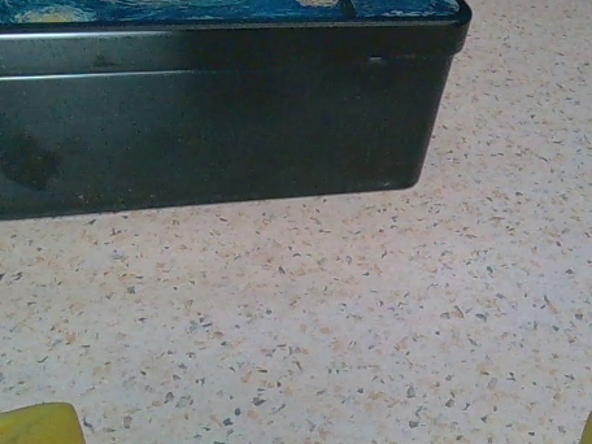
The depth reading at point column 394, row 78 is 0.198 meters.
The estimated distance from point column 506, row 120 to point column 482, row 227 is 0.094 meters.
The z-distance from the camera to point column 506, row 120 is 0.292 meters.
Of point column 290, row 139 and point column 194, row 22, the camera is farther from point column 290, row 139.
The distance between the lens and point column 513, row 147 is 0.274 meters.
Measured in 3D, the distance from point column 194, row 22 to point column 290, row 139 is 0.059 meters.
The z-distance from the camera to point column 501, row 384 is 0.177 meters.
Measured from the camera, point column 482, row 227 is 0.231 meters away.
